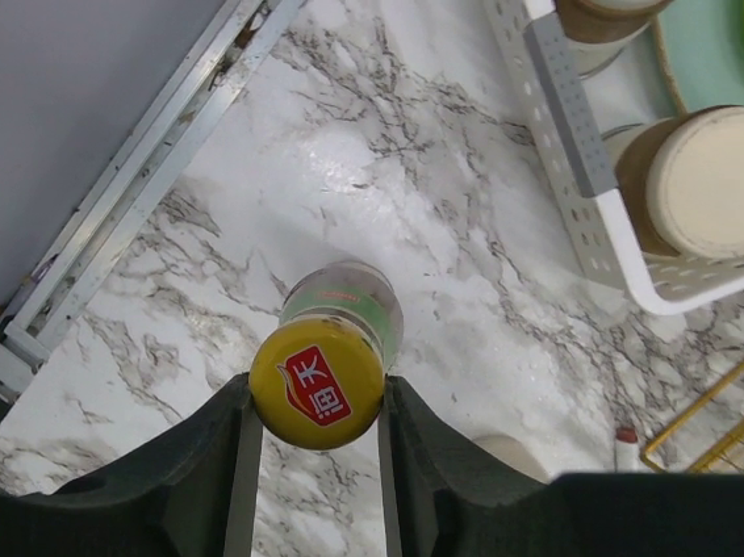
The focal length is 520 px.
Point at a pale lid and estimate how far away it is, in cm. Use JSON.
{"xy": [703, 180], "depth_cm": 22.0}
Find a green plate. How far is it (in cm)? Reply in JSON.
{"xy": [706, 58], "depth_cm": 27.8}
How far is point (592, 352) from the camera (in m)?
0.322
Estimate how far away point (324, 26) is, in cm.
29.7
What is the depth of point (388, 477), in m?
0.113
